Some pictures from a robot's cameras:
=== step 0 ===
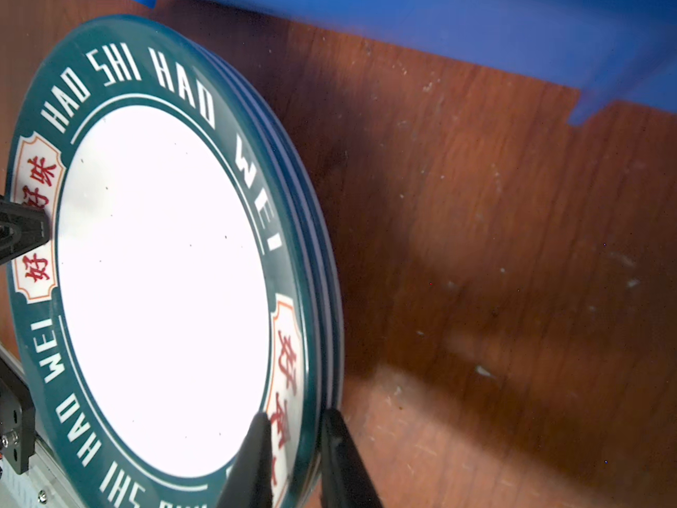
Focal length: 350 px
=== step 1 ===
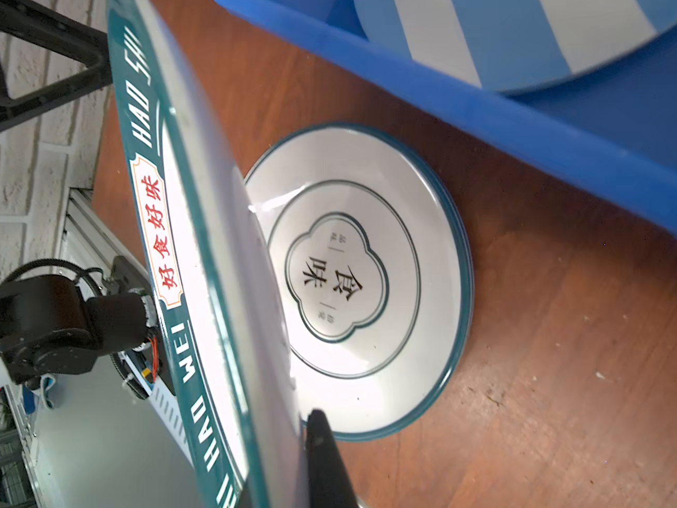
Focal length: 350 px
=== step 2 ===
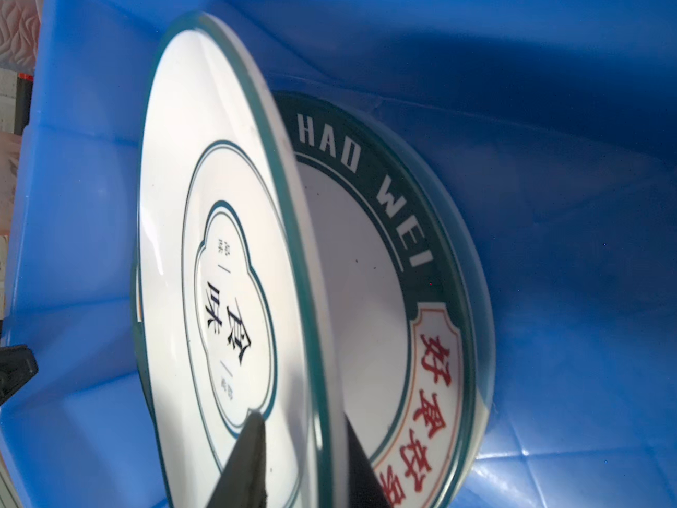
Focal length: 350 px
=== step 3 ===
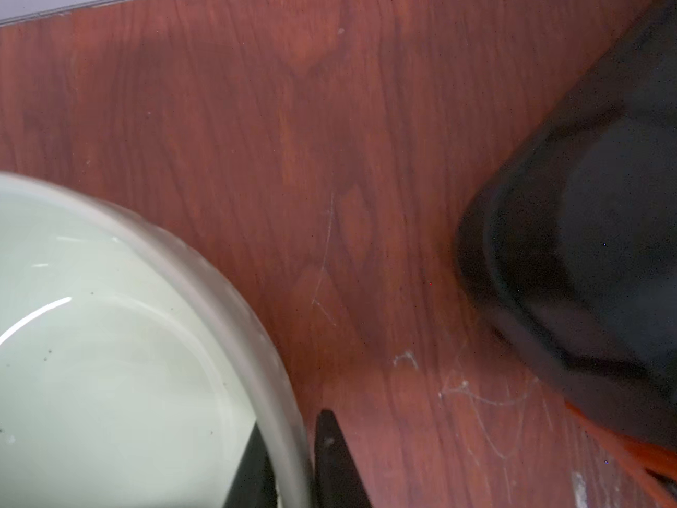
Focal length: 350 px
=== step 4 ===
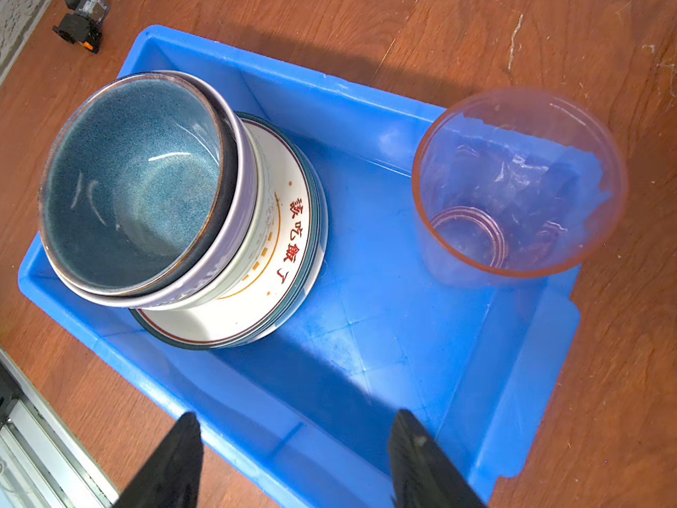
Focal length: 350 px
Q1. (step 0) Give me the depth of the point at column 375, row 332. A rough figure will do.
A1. About 0.13 m from the camera.

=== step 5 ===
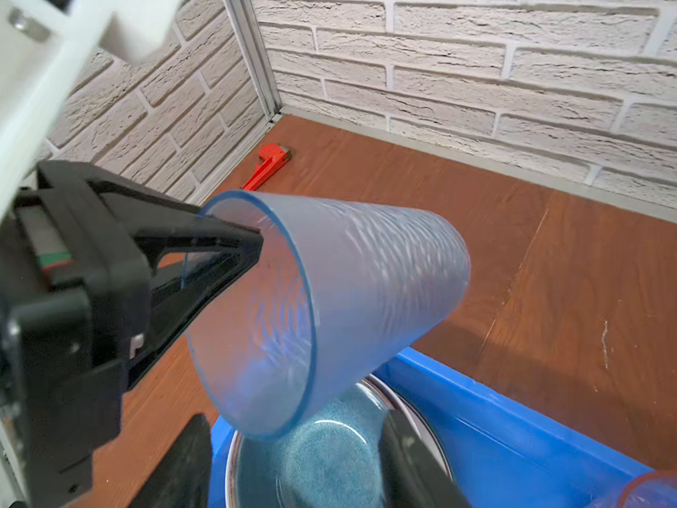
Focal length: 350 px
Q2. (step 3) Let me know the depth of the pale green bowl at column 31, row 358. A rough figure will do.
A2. I'd estimate 0.11 m.

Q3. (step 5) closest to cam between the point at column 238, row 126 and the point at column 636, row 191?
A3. The point at column 636, row 191 is closest.

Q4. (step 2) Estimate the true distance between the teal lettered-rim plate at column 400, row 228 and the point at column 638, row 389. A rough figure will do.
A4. roughly 0.09 m

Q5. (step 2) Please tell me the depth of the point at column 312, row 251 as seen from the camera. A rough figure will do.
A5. Close to 0.06 m.

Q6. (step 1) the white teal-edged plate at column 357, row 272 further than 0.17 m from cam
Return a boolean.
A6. True

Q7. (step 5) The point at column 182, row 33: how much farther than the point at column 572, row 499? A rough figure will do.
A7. The point at column 182, row 33 is farther by 0.21 m.

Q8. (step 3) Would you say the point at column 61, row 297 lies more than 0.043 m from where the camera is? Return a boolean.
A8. True

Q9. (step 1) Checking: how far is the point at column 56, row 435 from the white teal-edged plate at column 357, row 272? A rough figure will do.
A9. That's roughly 0.69 m.

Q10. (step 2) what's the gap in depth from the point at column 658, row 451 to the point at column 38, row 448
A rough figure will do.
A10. Around 0.05 m, I think.

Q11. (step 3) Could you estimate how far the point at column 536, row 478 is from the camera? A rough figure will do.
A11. It's 0.13 m away.

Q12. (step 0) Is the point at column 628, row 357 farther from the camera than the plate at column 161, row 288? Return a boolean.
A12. False

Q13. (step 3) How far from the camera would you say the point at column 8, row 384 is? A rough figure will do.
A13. I'd say 0.11 m.

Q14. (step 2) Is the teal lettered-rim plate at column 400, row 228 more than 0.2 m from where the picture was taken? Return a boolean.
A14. False

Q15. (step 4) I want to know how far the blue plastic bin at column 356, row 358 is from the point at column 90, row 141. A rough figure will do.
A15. I get 0.26 m.

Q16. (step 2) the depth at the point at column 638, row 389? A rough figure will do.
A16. That's 0.13 m.

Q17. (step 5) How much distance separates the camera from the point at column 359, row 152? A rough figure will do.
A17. Close to 0.64 m.

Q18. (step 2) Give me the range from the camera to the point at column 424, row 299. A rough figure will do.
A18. Around 0.13 m.

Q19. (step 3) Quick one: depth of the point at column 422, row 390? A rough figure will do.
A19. 0.13 m.

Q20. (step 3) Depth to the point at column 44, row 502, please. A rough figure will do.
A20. Its depth is about 0.11 m.

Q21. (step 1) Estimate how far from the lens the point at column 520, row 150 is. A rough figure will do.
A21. Roughly 0.12 m from the viewpoint.

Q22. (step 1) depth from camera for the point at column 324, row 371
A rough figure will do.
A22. About 0.27 m.

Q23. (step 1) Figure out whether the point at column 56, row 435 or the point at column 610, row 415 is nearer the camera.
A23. That's the point at column 610, row 415.

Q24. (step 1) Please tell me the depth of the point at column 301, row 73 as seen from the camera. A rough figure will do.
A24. Approximately 0.28 m.

